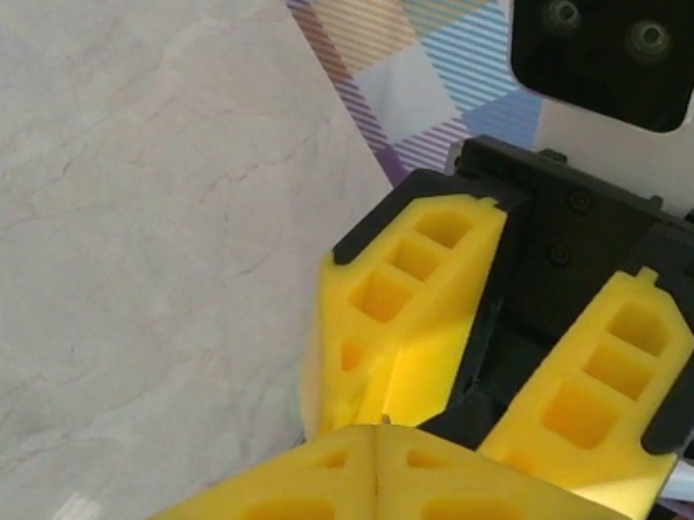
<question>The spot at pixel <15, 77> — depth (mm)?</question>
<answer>383</answer>
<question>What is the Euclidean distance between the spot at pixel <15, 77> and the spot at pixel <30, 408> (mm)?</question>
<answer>189</answer>
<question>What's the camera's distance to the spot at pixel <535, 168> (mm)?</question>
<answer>156</answer>
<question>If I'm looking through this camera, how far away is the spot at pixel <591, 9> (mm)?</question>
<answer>128</answer>
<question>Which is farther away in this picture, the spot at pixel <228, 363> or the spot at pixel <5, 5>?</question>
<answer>spot at pixel <228, 363></answer>
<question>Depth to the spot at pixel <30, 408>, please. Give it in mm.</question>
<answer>348</answer>
